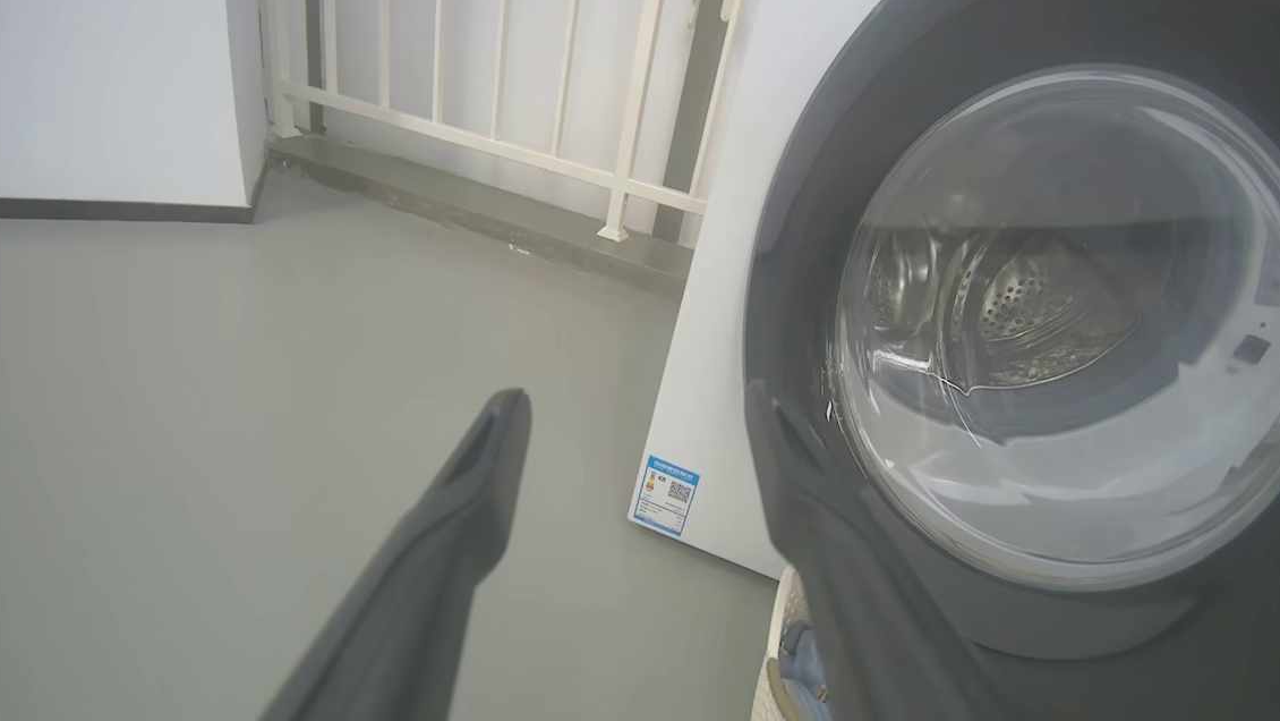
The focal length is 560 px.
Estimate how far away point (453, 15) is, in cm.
130.6
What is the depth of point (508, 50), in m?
1.31
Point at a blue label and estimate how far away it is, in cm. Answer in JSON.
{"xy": [664, 494], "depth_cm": 65.8}
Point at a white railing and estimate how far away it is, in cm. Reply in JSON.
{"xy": [495, 75], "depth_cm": 132.4}
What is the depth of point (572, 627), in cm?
57.8
